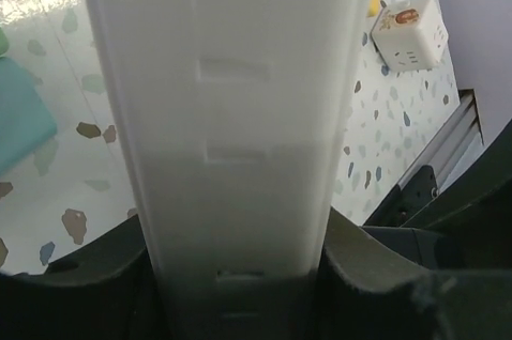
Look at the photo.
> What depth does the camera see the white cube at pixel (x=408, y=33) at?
Looks like 41.8 centimeters.
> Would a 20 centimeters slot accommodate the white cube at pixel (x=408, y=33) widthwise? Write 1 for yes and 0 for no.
1
